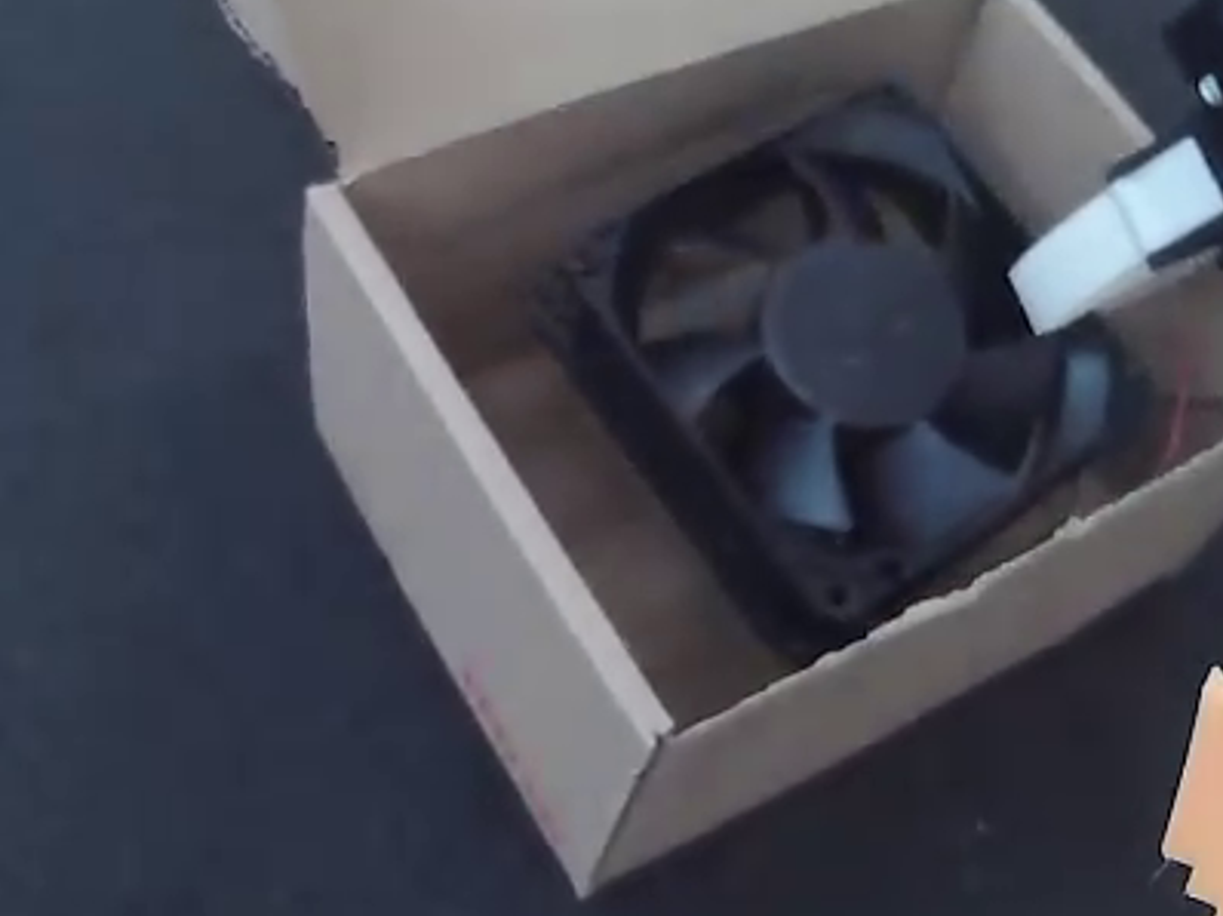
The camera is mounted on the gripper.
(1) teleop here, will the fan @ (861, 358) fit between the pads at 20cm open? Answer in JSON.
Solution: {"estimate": true}
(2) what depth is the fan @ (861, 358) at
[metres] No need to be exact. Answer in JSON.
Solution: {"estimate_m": 0.32}
